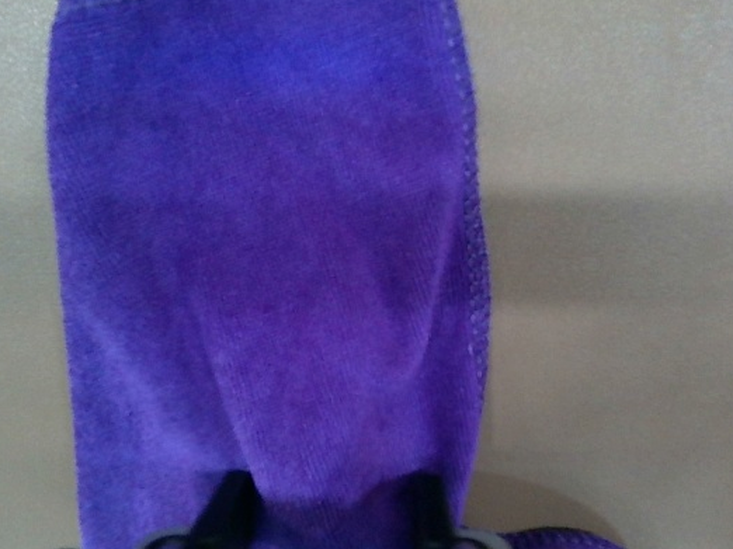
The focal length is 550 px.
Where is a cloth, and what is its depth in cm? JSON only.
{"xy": [273, 247], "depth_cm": 13.3}
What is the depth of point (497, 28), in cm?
13.1
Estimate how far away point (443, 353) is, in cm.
14.6
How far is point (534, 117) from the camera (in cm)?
13.6
